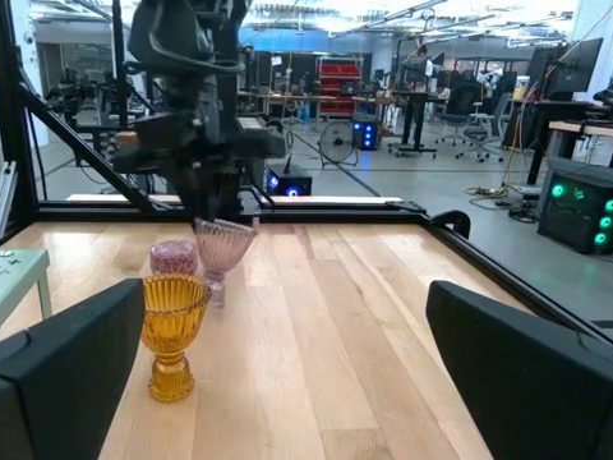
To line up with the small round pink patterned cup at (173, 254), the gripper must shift left.
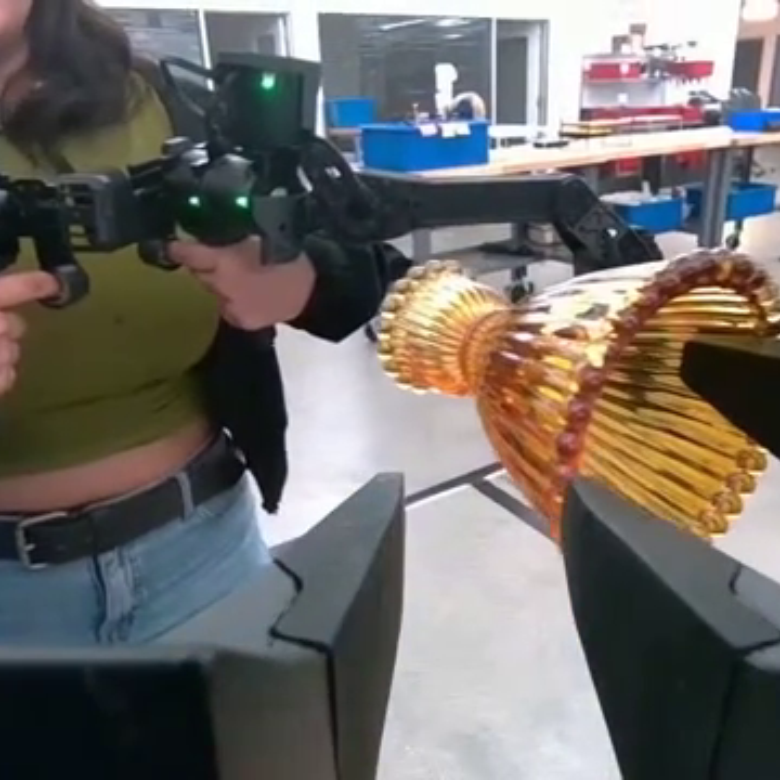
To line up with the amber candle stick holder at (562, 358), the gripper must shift right.
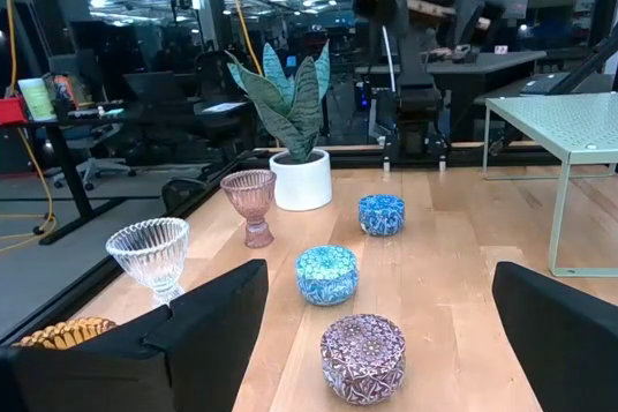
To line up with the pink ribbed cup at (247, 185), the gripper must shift left.
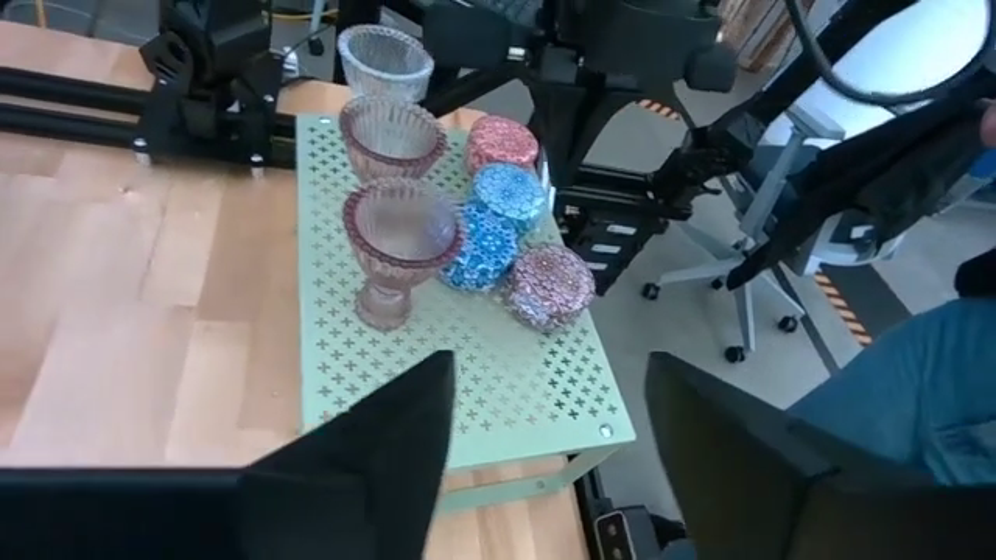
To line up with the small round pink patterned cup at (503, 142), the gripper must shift left.
